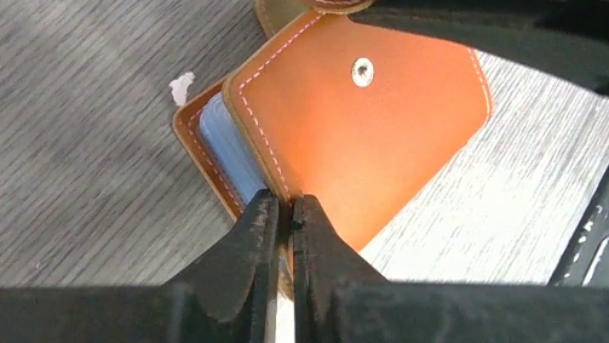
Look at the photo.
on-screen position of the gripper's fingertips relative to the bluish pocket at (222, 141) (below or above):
Below
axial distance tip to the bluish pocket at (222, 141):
1.1 centimetres
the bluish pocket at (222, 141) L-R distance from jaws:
Left: 1.7 centimetres
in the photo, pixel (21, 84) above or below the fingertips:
Above
